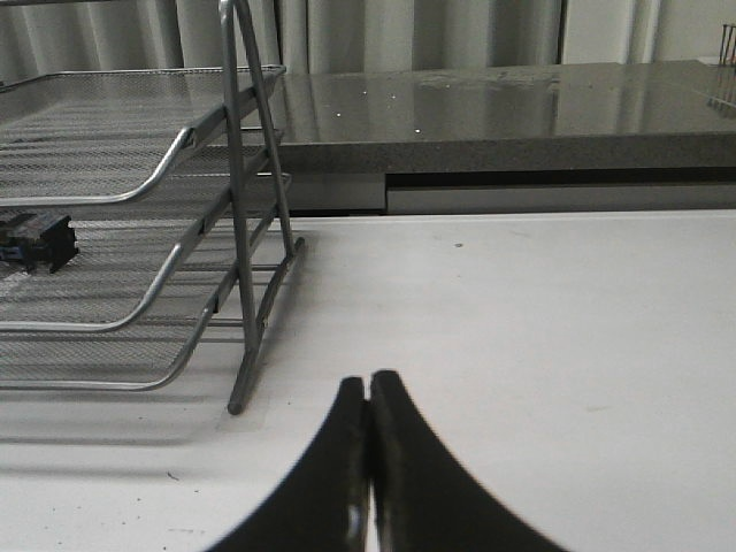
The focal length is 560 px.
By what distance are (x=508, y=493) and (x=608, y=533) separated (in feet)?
0.174

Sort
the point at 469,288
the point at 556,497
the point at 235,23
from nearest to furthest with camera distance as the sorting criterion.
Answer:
the point at 556,497 < the point at 235,23 < the point at 469,288

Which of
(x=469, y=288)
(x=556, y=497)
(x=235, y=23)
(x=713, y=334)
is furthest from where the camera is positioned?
(x=469, y=288)

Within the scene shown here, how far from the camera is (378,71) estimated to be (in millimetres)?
1197

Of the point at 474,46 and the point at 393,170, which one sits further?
the point at 474,46

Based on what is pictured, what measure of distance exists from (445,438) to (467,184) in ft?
1.328

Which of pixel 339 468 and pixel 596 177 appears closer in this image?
pixel 339 468

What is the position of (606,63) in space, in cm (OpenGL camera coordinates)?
(50.1, 41.1, -118.1)

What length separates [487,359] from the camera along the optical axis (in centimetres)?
43.4

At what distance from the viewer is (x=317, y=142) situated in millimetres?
669

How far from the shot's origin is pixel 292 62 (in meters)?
1.309

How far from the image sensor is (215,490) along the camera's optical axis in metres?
0.334

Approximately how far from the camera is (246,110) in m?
0.451

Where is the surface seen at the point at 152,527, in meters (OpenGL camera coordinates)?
(-0.116, -0.145, -0.313)

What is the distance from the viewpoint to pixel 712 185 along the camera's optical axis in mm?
655

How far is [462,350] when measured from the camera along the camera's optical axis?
1.465 feet

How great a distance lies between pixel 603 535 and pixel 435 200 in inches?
18.09

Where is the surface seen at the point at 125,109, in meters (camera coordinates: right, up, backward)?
(-0.254, 0.163, -0.607)

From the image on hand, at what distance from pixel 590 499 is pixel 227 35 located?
0.366m

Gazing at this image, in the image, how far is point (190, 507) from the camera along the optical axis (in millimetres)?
324

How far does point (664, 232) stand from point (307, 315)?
0.402 m

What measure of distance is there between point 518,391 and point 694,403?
0.373 ft

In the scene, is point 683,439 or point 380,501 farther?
point 683,439
